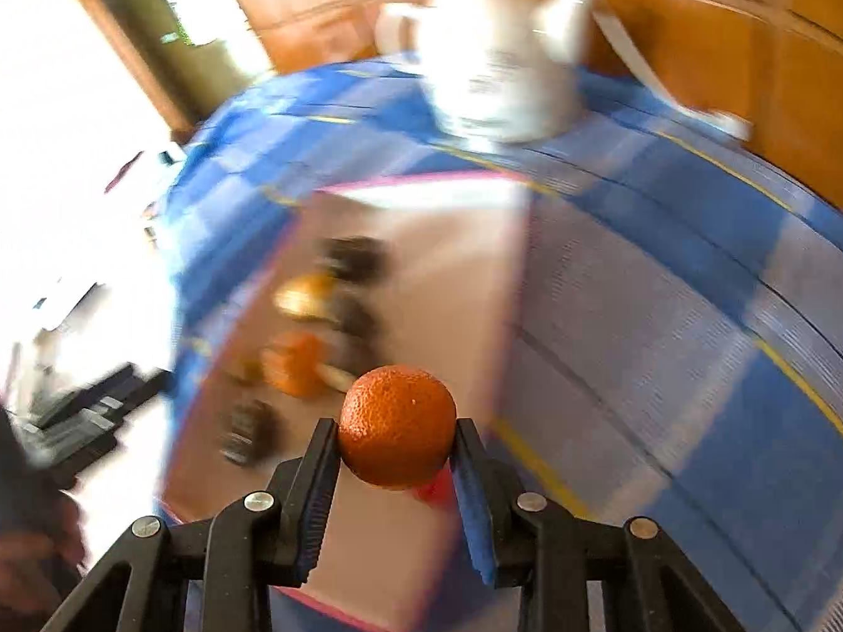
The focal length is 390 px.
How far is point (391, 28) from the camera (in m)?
0.327
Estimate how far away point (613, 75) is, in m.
0.335
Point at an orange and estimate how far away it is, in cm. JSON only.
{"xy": [396, 418], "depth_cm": 10.4}
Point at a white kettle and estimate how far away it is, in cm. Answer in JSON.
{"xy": [497, 54], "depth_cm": 25.2}
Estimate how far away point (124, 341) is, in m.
1.506
